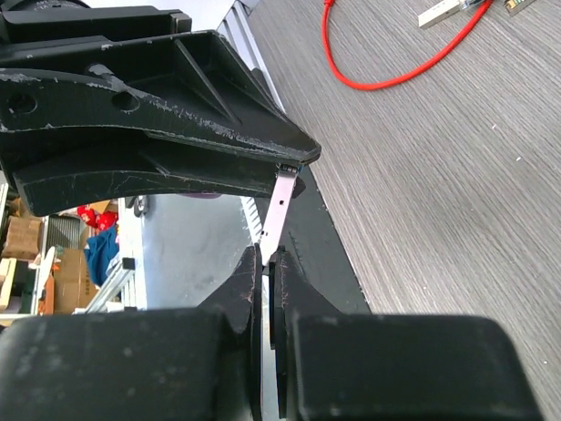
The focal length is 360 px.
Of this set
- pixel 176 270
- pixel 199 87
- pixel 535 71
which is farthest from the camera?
pixel 176 270

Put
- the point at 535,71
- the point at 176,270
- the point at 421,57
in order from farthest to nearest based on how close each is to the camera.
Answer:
1. the point at 176,270
2. the point at 421,57
3. the point at 535,71

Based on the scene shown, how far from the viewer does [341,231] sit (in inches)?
14.98

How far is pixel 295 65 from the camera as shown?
0.50 m

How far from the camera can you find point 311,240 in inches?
16.13

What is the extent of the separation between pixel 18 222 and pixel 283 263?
419.0 centimetres

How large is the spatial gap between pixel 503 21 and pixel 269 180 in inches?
10.73

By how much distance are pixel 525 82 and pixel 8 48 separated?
326mm

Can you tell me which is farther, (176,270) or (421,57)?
(176,270)

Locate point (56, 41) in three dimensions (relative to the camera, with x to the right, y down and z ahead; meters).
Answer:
(-0.086, -0.065, 0.135)

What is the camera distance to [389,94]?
36.9 cm

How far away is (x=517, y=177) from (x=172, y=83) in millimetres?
253

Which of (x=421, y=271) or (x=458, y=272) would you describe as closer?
(x=458, y=272)

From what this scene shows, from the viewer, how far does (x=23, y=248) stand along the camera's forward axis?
3.33 m

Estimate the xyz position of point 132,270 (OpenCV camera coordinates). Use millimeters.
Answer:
(-328, 132, 785)

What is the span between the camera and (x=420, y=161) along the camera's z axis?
32.8 centimetres

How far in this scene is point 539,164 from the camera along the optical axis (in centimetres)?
25.7

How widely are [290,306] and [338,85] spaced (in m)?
0.39

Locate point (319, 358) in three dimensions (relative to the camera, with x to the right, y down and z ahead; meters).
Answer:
(0.003, 0.013, 0.031)

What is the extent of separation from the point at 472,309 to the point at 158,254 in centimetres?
58.6

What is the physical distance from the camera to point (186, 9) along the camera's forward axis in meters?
0.66

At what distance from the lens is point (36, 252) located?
338.1 centimetres

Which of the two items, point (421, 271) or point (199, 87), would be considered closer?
point (199, 87)
